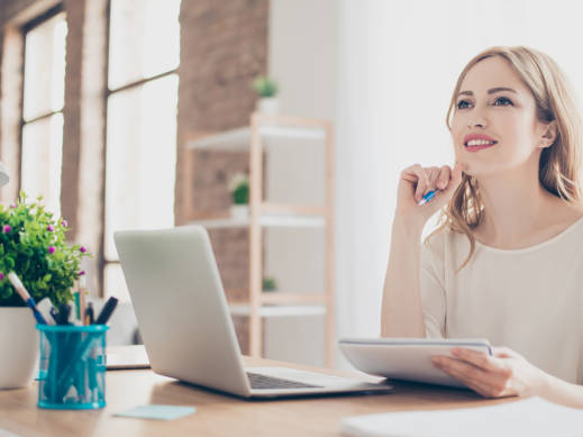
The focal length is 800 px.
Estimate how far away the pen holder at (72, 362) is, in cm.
100.4
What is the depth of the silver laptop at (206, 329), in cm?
111.6
